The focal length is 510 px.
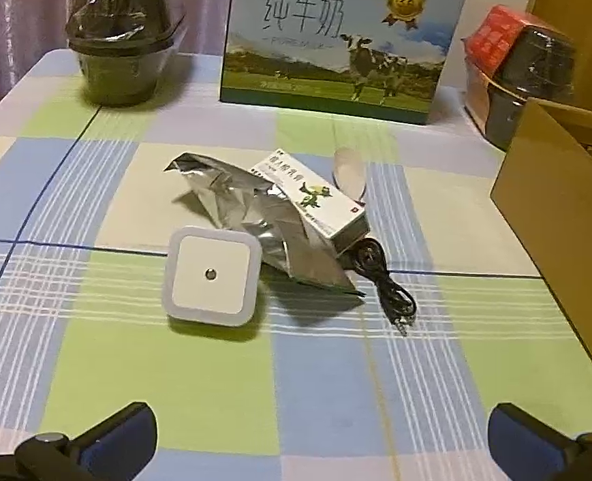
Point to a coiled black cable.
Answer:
[385,281]

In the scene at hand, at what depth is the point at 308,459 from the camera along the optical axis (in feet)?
0.900

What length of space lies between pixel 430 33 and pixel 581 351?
0.397 m

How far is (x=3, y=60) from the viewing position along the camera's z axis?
4.465 feet

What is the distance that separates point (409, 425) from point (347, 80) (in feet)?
1.418

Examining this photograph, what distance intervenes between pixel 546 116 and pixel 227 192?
301mm

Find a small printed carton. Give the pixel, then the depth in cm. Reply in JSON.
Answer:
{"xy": [317, 195], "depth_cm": 41.2}

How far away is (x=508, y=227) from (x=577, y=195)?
113 mm

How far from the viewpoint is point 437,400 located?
319 mm

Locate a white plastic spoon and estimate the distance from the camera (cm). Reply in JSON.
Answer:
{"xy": [351, 169], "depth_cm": 50.5}

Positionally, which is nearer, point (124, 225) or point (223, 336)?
point (223, 336)

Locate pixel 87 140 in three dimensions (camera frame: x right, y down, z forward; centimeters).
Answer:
(-22.1, -10.9, 50.4)

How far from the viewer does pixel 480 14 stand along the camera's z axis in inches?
33.45

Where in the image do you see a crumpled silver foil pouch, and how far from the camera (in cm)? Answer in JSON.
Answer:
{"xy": [259, 212], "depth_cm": 36.4}

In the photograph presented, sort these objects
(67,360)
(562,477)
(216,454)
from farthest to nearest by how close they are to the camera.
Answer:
(67,360), (216,454), (562,477)

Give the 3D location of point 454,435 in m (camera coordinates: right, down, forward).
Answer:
(0.101, 0.124, 0.298)

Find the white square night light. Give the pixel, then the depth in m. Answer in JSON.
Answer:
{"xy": [212, 282], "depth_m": 0.331}

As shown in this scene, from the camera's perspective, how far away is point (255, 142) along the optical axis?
54.3 centimetres

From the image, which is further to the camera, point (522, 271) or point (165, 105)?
point (165, 105)

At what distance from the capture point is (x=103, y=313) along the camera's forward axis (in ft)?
1.109

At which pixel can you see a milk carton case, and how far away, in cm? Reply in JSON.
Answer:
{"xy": [344, 32], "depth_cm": 55.7}

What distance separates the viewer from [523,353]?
0.364 metres

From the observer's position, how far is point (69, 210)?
1.365ft
